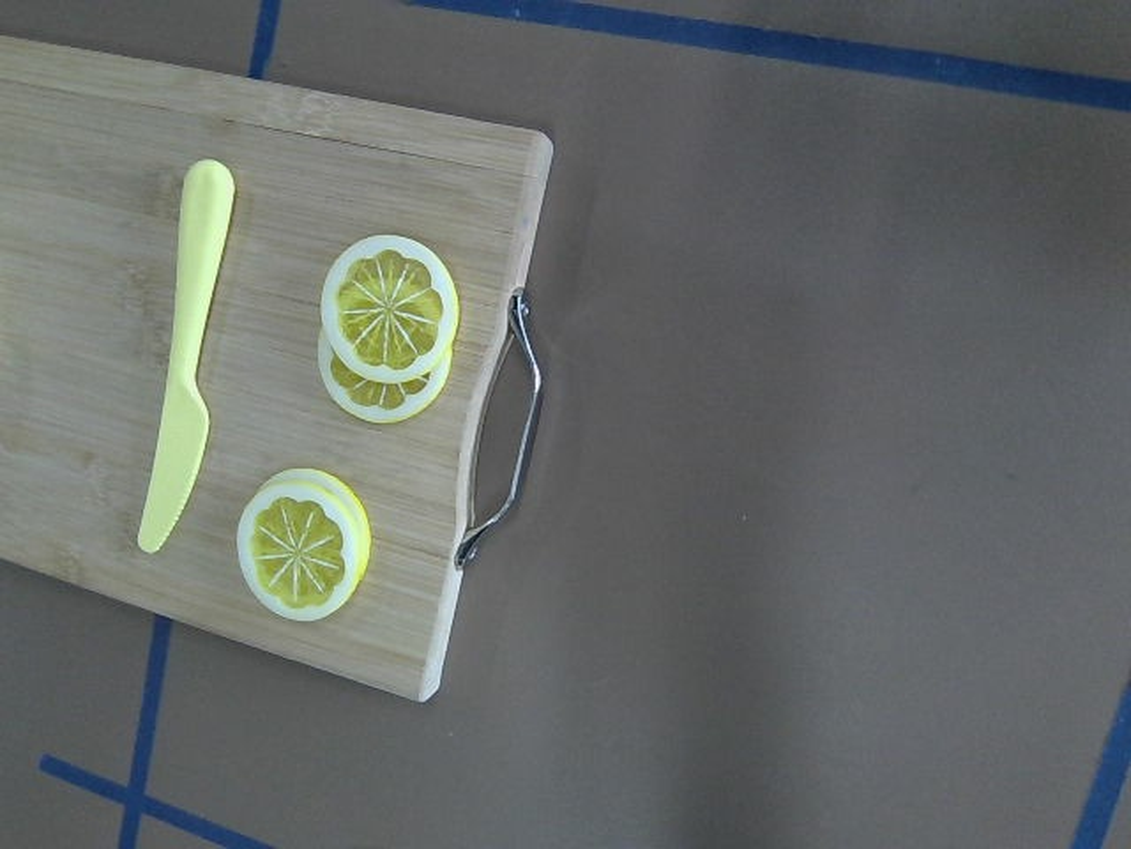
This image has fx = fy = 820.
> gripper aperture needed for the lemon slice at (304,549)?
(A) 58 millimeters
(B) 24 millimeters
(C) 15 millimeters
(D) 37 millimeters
(A) 58 millimeters
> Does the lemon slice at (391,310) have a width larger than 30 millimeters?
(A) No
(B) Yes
(B) Yes
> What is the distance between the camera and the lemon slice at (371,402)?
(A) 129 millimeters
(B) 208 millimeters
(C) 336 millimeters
(C) 336 millimeters
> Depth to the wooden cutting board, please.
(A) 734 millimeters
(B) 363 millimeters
(B) 363 millimeters
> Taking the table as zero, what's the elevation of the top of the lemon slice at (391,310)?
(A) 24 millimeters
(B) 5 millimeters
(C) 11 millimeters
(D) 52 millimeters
(A) 24 millimeters
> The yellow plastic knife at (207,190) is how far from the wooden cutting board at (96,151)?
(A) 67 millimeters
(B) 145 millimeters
(A) 67 millimeters
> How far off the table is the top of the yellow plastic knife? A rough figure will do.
23 millimeters
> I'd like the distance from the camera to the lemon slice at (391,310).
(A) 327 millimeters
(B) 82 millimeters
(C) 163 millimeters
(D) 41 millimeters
(A) 327 millimeters
